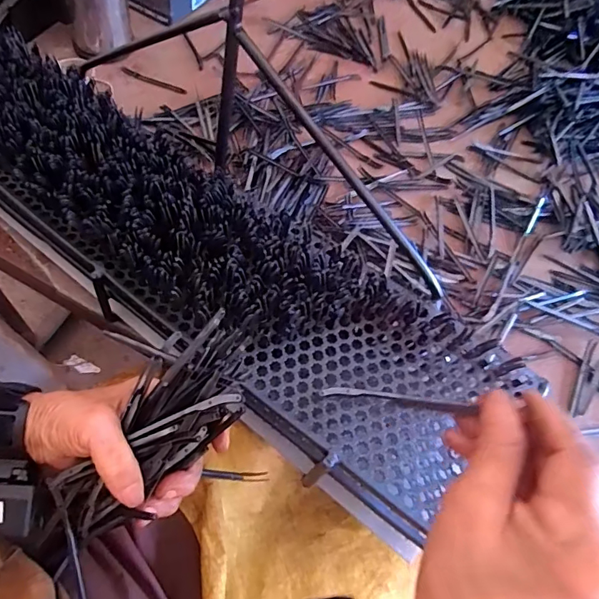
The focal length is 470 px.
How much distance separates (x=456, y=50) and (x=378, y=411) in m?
0.61

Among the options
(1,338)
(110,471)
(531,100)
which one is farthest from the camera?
(531,100)

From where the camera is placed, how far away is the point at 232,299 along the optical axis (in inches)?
12.88

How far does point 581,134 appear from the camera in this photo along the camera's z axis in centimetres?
66.3

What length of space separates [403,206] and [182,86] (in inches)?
13.31

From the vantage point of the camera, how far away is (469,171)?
0.62m

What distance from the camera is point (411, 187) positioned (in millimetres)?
583

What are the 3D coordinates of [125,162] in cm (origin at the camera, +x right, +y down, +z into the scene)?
(-14.5, -11.4, 37.0)

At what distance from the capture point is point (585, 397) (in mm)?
496

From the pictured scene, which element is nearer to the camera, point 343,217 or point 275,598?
point 275,598

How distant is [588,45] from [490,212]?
1.155 feet

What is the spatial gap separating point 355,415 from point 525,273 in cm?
31.4

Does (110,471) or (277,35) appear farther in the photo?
(277,35)

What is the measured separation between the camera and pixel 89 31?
0.58 metres

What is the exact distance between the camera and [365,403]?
34.2 cm

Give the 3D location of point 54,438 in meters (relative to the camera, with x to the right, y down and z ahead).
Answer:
(-0.153, 0.086, 0.276)

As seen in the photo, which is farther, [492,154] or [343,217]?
[492,154]

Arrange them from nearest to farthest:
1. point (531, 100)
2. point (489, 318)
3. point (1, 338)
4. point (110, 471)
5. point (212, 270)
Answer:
point (110, 471)
point (212, 270)
point (1, 338)
point (489, 318)
point (531, 100)

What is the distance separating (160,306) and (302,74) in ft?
1.50

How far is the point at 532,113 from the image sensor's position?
2.180ft

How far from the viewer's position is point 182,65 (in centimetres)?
63.9

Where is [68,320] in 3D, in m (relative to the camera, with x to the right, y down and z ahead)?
(-0.471, 0.042, 0.899)

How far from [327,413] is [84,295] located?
257mm
